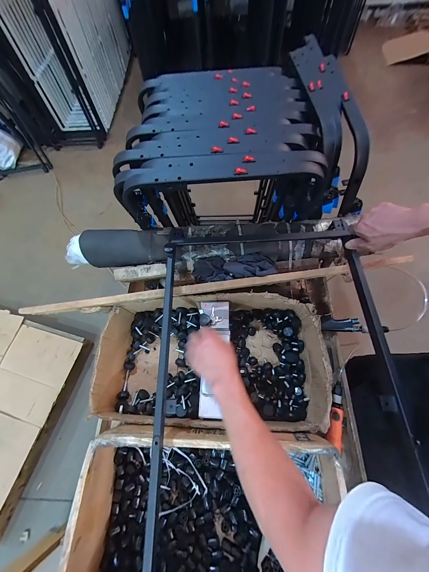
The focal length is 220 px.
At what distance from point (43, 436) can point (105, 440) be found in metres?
1.123

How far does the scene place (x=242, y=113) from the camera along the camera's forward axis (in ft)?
1.910

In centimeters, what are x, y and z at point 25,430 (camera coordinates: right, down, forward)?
(-99.6, 76.3, 115.0)

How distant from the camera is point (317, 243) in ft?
2.056

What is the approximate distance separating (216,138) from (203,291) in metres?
0.387

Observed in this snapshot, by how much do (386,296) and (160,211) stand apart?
1750 mm

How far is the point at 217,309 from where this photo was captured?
2.075 feet

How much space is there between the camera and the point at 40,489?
114.4 cm

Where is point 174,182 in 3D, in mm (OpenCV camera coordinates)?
(-88, -226, 477)

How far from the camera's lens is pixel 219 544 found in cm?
51.0

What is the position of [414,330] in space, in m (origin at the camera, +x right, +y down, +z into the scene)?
(1.500, 0.332, 1.637)

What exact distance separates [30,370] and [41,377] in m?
0.079

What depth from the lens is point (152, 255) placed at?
652mm

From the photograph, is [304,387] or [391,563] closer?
[391,563]

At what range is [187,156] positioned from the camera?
51.8 cm

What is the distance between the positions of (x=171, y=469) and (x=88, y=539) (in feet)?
0.638

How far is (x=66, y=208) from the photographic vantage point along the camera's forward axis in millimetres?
1939

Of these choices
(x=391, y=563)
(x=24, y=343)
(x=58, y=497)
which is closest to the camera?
(x=391, y=563)

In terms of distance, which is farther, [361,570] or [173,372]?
[173,372]

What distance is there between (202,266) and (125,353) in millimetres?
368

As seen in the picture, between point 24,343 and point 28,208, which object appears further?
point 28,208

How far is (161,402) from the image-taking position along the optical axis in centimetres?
45.4

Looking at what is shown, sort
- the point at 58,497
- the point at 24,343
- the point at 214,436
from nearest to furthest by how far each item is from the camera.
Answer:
the point at 214,436
the point at 58,497
the point at 24,343
